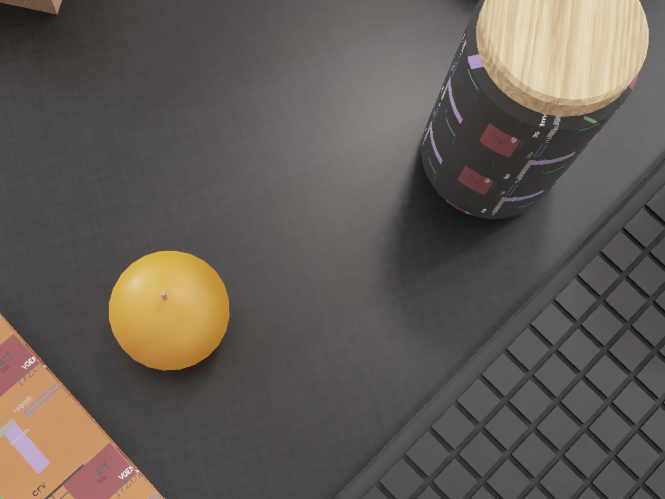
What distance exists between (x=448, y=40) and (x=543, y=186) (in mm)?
124

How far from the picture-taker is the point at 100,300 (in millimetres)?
536

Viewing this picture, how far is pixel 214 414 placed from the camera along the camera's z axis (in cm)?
52.4

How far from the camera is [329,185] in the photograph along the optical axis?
562 millimetres

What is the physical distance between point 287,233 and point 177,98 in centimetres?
10.0

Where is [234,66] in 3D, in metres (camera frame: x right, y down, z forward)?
(-0.056, -0.104, 0.578)

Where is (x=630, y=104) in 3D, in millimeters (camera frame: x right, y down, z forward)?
(172, -84, 588)

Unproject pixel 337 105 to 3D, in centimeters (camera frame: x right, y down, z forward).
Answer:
(0.3, -8.2, 57.6)

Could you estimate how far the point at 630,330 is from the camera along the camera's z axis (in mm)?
537

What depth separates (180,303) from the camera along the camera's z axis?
19.04 inches

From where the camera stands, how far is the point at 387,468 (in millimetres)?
509

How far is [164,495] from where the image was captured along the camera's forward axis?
0.512 meters

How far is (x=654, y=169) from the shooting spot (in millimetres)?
570

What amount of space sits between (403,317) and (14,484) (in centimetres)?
21.3

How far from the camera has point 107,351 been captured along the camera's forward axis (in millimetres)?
529
